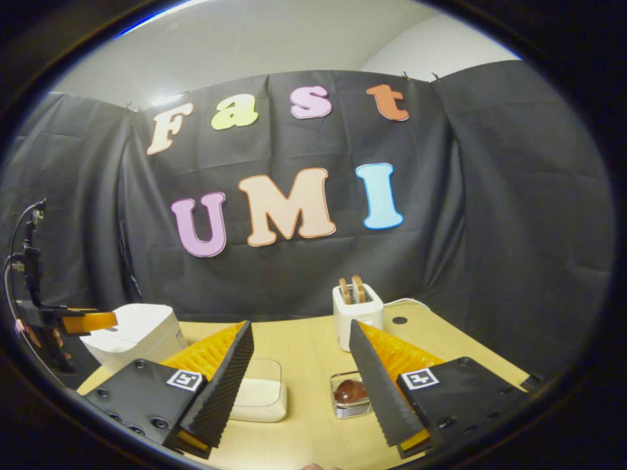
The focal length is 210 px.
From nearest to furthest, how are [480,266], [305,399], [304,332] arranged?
[305,399] → [304,332] → [480,266]

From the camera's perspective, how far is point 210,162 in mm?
770

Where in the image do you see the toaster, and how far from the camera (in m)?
(358, 314), 0.473 m

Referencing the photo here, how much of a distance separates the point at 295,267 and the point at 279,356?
1.342ft

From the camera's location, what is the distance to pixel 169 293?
2.533 feet

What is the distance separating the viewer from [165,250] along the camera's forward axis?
2.501ft

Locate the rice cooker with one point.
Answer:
(137,333)

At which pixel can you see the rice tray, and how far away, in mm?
(260, 394), 322 mm

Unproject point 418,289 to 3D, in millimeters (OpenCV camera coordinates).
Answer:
(466, 269, 818)

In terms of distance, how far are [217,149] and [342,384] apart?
3.256 feet

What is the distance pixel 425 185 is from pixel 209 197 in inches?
36.14

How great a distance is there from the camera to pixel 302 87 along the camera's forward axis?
0.813 m

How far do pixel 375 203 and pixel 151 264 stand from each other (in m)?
1.033

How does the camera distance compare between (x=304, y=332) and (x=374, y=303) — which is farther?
(x=304, y=332)

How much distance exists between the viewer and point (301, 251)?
820mm

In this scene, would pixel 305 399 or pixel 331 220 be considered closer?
pixel 305 399

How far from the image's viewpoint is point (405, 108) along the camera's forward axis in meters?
0.834

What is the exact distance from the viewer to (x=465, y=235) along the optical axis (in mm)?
812

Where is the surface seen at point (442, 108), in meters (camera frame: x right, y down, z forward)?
(0.728, -0.805, 0.794)

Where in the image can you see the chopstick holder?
(349,397)

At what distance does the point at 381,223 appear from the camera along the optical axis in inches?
32.21
